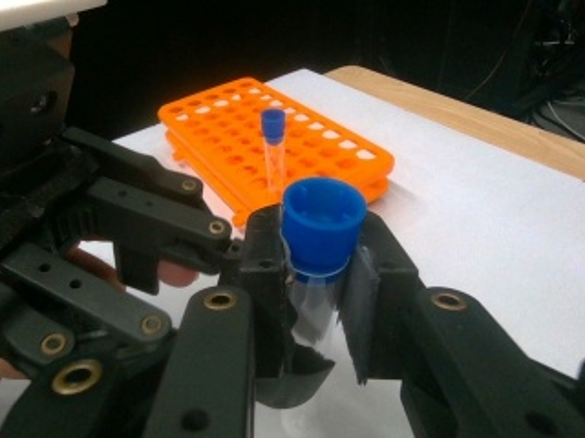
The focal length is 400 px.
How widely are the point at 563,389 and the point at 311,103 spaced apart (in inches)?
19.29

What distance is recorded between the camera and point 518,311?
0.27 meters

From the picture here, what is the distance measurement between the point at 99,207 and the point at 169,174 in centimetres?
2.7

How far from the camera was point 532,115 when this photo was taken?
1.67 meters

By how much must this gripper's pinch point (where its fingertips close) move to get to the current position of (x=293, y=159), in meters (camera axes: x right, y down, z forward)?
(-0.002, -0.056, 0.222)

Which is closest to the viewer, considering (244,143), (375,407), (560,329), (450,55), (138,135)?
(375,407)

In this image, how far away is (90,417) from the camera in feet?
0.15

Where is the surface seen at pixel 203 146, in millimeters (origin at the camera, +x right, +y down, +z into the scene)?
(-82, -66, 362)

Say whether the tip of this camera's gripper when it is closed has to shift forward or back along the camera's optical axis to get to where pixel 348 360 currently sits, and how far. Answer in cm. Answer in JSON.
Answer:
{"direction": "forward", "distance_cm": 13.4}

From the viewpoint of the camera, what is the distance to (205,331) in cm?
6.0

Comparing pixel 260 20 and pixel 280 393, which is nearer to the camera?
pixel 280 393

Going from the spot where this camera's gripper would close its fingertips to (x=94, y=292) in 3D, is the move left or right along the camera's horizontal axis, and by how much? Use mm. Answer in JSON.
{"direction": "left", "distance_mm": 54}

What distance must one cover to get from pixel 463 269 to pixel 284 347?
0.25 m

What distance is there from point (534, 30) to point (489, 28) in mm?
154

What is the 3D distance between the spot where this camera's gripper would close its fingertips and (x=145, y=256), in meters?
0.07

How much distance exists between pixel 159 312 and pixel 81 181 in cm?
5.8

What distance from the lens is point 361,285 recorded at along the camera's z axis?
0.271ft

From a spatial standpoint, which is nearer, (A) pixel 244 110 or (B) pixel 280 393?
(B) pixel 280 393

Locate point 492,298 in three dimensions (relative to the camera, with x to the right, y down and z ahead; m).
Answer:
(0.135, 0.054, 0.274)

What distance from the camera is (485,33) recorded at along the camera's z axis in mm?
1339

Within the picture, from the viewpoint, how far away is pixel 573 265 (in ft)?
0.95

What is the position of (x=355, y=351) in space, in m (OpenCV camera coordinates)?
(0.013, 0.029, 0.087)

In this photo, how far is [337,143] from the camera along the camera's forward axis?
350 millimetres

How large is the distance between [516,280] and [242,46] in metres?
1.10

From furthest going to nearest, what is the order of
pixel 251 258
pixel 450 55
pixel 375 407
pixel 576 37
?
pixel 576 37
pixel 450 55
pixel 375 407
pixel 251 258

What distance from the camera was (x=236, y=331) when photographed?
0.199 feet

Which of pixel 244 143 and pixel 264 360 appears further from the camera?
pixel 244 143
